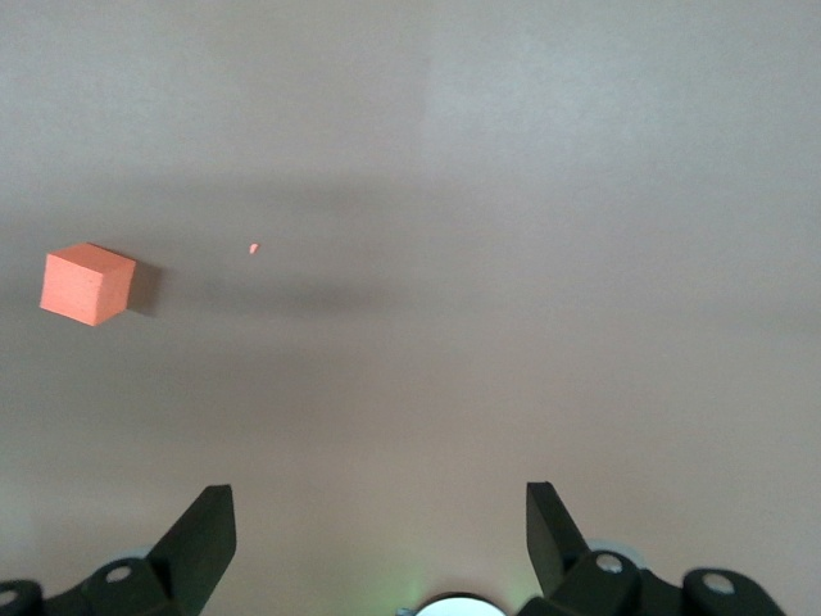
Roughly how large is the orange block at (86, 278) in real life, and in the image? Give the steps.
Real span ≈ 8.4 cm
Endpoints: (78, 319), (94, 245)
Apparent span = sqrt((94 - 78)^2 + (319 - 245)^2) = 76 px
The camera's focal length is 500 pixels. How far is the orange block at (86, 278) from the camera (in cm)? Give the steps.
Distance = focal length * real span / apparent span = 500 * 8.4 / 76 = 55.3 cm
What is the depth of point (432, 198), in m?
0.513
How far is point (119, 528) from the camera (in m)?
0.685
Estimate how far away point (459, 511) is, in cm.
63.9
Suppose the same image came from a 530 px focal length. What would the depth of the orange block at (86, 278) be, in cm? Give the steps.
Distance = focal length * real span / apparent span = 530 * 8.4 / 76 = 58.6 cm
